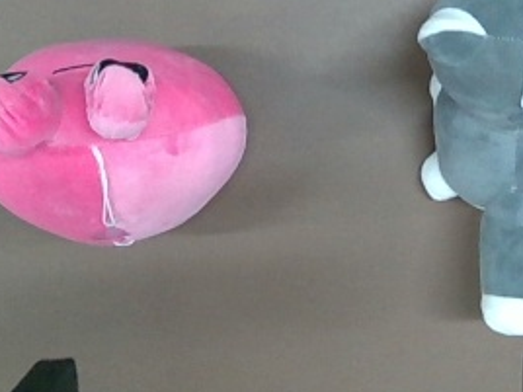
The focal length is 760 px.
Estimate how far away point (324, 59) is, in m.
0.62
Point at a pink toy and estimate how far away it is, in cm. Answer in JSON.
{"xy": [106, 141], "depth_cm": 46.8}
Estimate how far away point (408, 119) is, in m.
0.62
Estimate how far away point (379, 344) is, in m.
0.63
